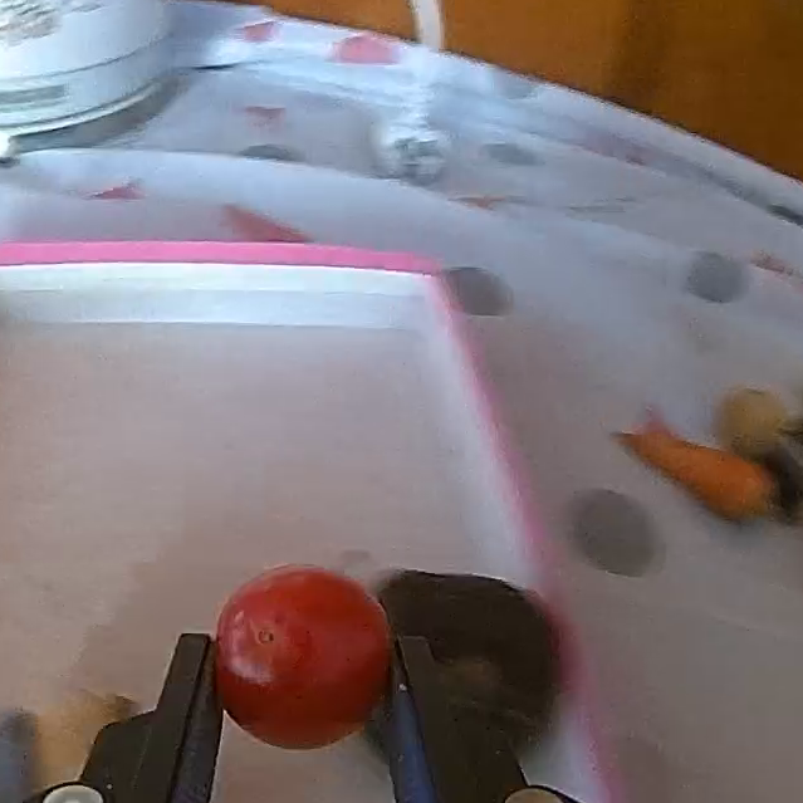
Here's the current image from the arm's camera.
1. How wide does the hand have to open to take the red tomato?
0.025 m
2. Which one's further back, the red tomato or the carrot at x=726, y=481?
the carrot
